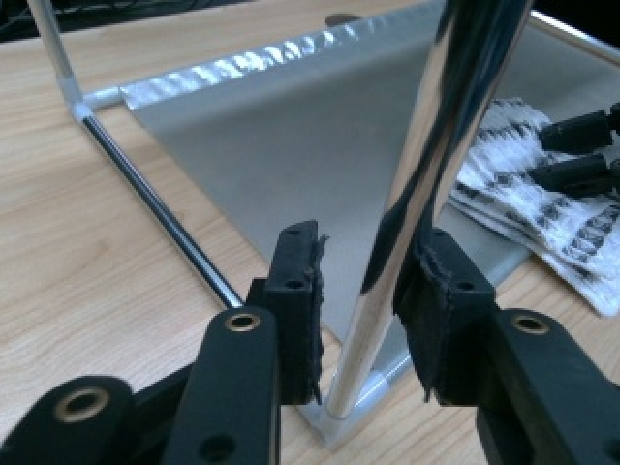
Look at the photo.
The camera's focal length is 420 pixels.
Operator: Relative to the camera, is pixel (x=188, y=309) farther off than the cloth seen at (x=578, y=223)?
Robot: No.
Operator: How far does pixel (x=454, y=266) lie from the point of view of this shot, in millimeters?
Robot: ~82 millimeters.
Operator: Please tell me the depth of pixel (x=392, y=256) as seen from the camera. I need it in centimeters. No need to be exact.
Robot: ~8 centimeters.
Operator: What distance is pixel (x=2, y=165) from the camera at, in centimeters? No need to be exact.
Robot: ~25 centimeters.
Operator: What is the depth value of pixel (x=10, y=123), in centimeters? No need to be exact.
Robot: ~27 centimeters.
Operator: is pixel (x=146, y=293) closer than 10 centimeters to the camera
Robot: No.
